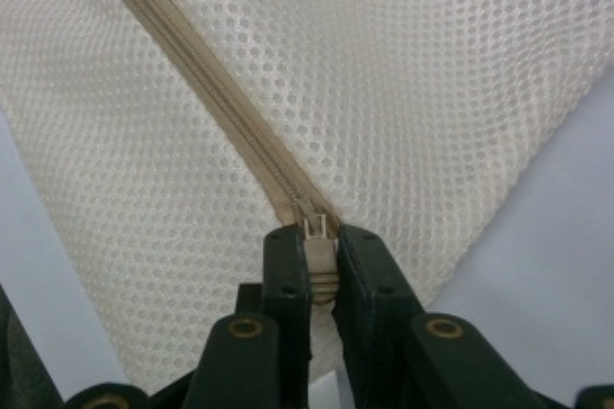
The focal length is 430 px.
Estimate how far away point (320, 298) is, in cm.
9.4
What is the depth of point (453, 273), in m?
0.11
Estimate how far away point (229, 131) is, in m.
0.11
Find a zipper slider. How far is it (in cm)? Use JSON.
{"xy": [320, 256], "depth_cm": 9.5}
